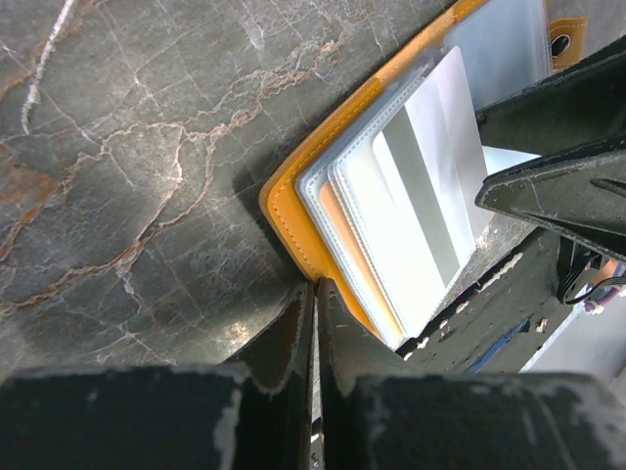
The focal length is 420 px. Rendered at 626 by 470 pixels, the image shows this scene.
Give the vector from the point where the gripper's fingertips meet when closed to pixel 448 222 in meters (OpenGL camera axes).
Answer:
(0.053, 0.024, -0.018)

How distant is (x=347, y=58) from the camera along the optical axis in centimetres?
13.1

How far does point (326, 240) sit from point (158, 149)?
5.7 cm

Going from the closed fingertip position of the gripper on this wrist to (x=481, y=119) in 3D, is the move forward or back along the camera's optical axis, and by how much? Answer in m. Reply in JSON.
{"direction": "forward", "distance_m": 0.021}

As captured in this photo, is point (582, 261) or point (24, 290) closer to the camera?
point (24, 290)

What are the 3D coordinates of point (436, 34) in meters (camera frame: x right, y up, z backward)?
(0.044, 0.071, -0.149)

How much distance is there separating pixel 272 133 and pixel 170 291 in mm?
54

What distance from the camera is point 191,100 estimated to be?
0.107m

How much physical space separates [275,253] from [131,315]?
0.047m

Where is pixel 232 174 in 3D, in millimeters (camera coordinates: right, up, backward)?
(-23, 17, -120)

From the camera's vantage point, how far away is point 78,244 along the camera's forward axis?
0.332 feet

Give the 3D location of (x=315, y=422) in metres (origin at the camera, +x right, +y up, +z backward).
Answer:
(0.001, -0.042, -0.095)

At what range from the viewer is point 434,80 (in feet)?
0.466

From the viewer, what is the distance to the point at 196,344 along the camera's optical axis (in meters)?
0.131

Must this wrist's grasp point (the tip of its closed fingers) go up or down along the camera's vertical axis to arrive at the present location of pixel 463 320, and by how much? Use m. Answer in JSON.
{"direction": "down", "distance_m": 0.030}

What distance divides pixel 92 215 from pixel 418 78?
107mm

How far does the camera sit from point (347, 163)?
0.123m

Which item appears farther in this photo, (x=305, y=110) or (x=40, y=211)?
(x=305, y=110)

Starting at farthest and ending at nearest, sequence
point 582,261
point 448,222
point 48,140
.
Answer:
point 582,261, point 448,222, point 48,140

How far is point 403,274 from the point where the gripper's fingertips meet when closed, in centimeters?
3.4

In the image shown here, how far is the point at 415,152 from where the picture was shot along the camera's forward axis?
142 mm

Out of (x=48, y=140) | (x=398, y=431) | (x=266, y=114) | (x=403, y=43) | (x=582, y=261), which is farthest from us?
(x=582, y=261)

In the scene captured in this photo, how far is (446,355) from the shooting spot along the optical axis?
240 millimetres

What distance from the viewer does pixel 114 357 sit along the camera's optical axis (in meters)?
0.116

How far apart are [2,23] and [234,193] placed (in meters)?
0.062

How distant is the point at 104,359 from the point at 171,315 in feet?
0.067

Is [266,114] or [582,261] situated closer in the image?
[266,114]
